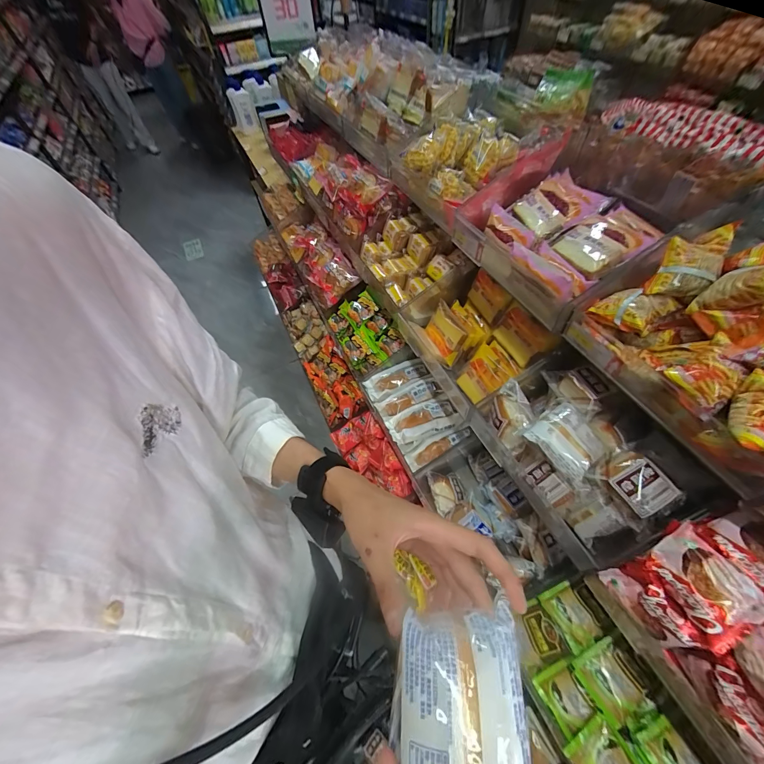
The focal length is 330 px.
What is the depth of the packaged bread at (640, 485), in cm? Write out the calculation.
Endpoints: (615, 456), (667, 510)
Actual size ≈ 11.0 cm
Size in the image = √((667 - 615)² + (510 - 456)²) = 75 px
Distance = focal length × actual size / size in the image = 330 × 11.0 / 75 = 48.4 cm
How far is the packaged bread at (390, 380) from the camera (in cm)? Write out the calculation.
Endpoints: (366, 393), (422, 361)
Actual size ≈ 17.7 cm
Size in the image = √((422 - 366)² + (393 - 361)²) = 64 px
Distance = focal length × actual size / size in the image = 330 × 17.7 / 64 = 91.3 cm
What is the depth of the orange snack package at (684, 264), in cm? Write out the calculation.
Endpoints: (679, 237), (646, 294)
Actual size ≈ 8.6 cm
Size in the image = √((679 - 646)² + (294 - 237)²) = 66 px
Distance = focal length × actual size / size in the image = 330 × 8.6 / 66 = 43.0 cm
